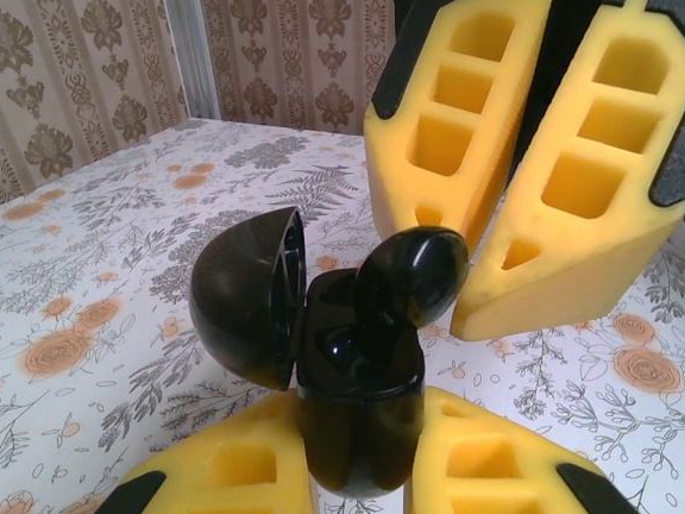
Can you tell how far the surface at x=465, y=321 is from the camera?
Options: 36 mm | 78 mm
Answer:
78 mm
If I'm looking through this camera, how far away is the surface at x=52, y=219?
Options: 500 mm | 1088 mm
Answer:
500 mm
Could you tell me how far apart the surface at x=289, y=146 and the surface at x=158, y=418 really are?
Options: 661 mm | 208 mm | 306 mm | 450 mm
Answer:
450 mm
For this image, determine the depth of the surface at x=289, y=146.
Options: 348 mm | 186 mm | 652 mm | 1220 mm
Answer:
652 mm
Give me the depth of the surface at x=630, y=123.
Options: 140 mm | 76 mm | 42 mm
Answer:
76 mm
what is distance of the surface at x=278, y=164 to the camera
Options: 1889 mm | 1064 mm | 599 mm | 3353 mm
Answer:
599 mm
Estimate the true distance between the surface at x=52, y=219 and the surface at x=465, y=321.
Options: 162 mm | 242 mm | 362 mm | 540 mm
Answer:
540 mm
